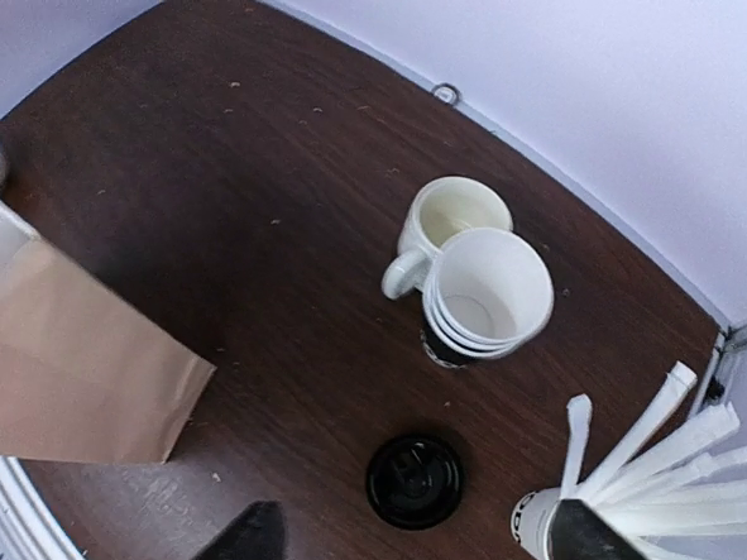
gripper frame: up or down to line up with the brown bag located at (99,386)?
down
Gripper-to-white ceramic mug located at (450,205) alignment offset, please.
3.5 cm to the right, 0.8 cm up
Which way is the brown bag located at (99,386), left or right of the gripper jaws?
left
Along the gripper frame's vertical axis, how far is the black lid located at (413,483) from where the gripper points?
21.2 cm down
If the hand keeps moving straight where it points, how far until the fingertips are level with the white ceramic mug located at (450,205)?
34.7 cm
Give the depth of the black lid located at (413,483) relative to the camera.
36.7 cm
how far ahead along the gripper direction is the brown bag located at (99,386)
11.3 cm
